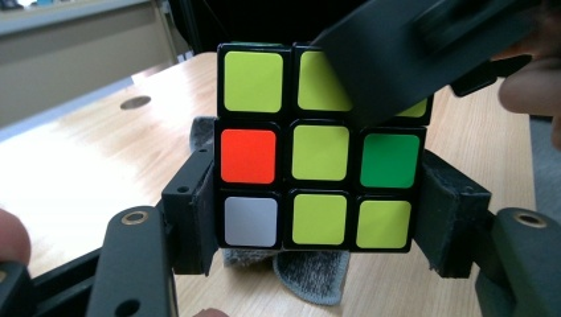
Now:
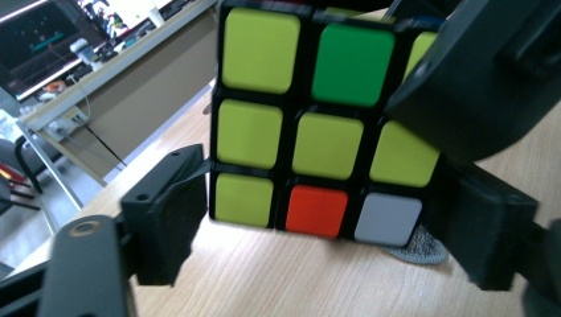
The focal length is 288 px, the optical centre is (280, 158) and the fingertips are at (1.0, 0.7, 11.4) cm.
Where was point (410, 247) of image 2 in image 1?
[311, 286]
